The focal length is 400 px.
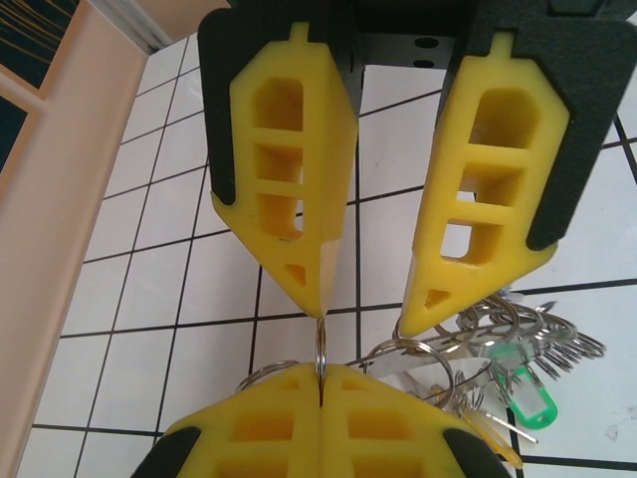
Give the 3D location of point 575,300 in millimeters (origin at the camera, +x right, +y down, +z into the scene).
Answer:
(165, 37, 248)

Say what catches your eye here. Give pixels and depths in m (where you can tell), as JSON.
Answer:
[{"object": "keyring", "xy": [319, 345]}, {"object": "green tag", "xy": [530, 406], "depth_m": 0.233}]

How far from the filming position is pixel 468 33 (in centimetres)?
6.8

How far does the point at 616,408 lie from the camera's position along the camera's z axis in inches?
8.59

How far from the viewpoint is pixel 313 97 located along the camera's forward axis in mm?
76

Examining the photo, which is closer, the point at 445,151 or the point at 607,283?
the point at 445,151

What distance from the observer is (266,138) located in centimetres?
8.1

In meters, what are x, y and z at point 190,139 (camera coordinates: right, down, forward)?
(-0.169, -0.135, 0.525)

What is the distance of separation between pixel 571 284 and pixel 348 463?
0.833 ft

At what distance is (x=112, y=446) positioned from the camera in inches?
14.87

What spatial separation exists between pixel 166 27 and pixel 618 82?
83.7 cm

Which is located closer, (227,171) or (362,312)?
(227,171)

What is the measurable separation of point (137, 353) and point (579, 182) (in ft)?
1.425

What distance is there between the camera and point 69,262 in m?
0.544

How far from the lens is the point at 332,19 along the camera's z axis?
0.074m

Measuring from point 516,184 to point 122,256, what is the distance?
50.4 cm

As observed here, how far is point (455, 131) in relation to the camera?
72 millimetres

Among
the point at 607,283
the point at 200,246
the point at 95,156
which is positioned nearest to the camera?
the point at 607,283
